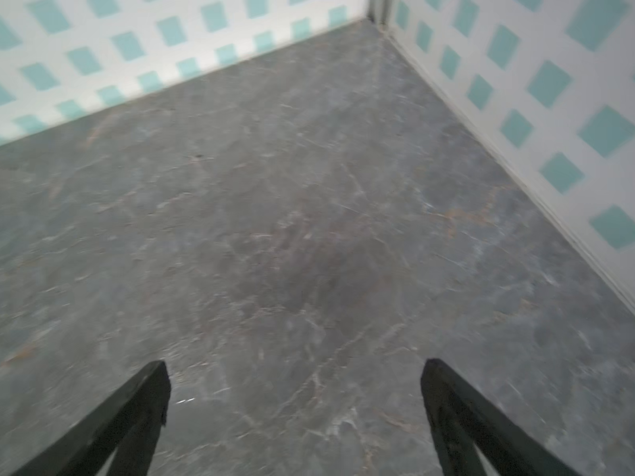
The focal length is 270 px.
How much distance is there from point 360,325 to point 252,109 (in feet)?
0.865

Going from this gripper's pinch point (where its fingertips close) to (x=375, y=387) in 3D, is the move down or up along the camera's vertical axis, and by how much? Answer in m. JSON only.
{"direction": "down", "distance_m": 0.051}

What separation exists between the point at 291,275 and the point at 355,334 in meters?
0.068

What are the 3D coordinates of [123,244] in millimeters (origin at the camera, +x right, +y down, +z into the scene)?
(-194, 6, 250)

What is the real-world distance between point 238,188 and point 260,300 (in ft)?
0.374

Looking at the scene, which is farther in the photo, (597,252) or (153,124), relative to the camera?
(153,124)

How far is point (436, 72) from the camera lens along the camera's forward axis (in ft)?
1.183

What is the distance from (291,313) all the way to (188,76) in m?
0.378

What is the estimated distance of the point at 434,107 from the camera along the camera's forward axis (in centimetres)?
30.4

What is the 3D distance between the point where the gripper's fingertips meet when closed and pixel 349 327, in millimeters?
123

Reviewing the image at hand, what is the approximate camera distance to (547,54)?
9.62 inches

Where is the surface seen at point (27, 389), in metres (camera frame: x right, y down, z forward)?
(-0.235, 0.115, 0.200)

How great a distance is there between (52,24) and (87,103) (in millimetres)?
96

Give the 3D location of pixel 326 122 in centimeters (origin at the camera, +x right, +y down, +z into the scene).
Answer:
(0.9, -12.4, 30.3)

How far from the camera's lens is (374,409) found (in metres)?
0.191

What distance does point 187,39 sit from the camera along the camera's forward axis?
349mm

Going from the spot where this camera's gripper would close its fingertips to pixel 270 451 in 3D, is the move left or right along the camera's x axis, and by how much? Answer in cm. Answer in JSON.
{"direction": "left", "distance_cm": 2.4}

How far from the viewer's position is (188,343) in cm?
21.1

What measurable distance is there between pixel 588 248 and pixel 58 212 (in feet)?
1.707

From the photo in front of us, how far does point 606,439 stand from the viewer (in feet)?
0.599

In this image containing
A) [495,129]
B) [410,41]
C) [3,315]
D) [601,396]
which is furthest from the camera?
[410,41]

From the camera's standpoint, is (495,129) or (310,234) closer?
(310,234)

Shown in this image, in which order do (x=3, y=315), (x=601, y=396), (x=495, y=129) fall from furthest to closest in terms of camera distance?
(x=495, y=129) → (x=3, y=315) → (x=601, y=396)

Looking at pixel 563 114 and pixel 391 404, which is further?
pixel 563 114

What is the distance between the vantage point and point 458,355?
0.203 metres

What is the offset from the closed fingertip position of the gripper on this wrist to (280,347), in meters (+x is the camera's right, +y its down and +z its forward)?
(-0.021, 0.033, 0.113)

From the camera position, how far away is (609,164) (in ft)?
0.766
